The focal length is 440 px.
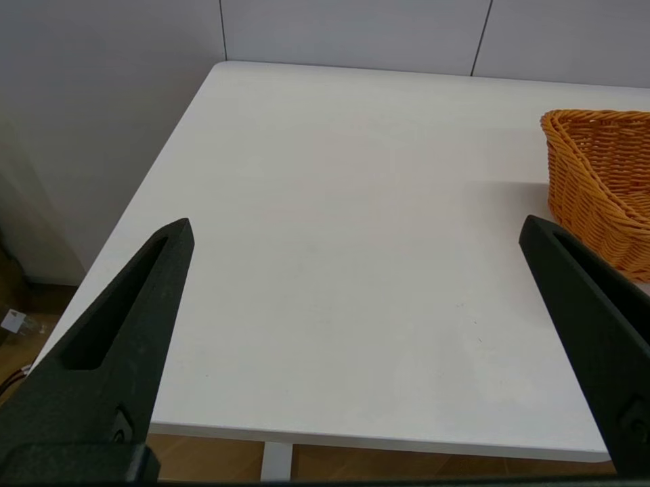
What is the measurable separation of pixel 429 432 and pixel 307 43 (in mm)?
624

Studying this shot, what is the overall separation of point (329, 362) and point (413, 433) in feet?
0.245

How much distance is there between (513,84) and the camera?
721 millimetres

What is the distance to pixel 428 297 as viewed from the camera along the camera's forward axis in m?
0.368

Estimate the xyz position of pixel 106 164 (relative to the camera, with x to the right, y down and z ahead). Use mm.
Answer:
(-432, -157, 869)

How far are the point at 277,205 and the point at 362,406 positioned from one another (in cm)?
22.6

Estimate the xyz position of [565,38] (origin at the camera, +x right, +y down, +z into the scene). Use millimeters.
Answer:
(386, -329, 693)

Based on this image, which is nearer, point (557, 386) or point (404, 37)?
point (557, 386)

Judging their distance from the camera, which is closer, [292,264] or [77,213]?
[292,264]

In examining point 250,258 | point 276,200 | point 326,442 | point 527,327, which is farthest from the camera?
point 276,200

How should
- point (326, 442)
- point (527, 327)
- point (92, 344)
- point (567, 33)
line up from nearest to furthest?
point (92, 344), point (326, 442), point (527, 327), point (567, 33)

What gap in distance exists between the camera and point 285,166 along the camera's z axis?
19.72 inches

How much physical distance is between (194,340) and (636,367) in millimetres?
297

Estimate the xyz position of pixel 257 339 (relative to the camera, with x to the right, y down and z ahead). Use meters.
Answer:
(-0.051, 0.072, 0.329)

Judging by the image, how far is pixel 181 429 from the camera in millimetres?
282

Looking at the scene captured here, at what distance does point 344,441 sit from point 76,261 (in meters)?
1.013

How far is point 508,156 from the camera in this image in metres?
0.551

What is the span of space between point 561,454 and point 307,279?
0.224 meters

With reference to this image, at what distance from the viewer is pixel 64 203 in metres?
0.944

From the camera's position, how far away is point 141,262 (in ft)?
0.316

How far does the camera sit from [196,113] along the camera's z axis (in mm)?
581

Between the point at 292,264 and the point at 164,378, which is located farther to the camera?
the point at 292,264

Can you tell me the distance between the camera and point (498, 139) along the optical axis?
22.82 inches
